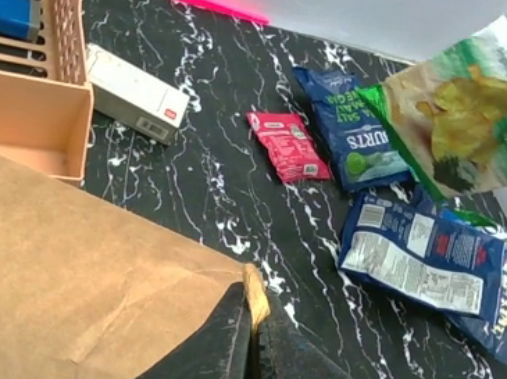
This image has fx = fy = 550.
In the real world, the longest dimension of the dark blue chip bag at x=435, y=261 is about 0.190 metres.
The distance of the packet at x=368, y=161 from the dark blue chip bag at x=435, y=261 is about 0.163 metres.
